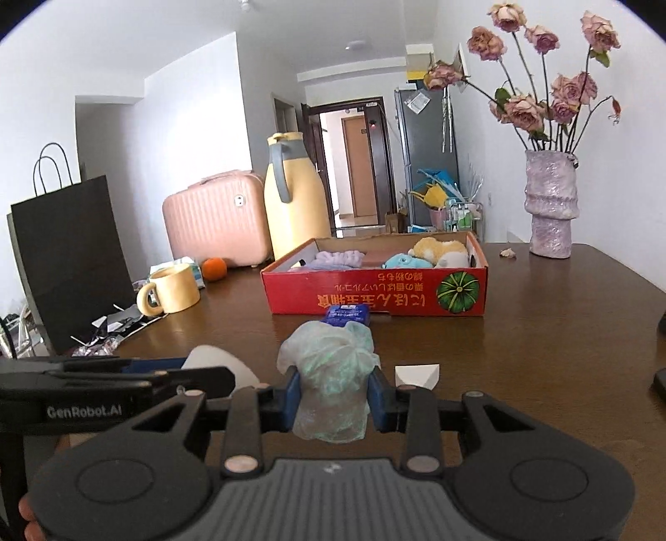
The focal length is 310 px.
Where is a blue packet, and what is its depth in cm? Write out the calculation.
Pixel: (338, 314)
Endpoints: (324, 316), (369, 315)
Apparent size = sqrt((369 - 324)**2 + (316 - 315)**2) = 45 px
Real size ~ 5.9 cm
Distance = focal length * real size / apparent size = 310 * 5.9 / 45 = 40.6 cm
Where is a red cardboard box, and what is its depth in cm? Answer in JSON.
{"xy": [398, 291], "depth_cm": 41.1}
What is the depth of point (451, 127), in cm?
263.1
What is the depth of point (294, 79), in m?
3.757
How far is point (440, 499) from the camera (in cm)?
4.8
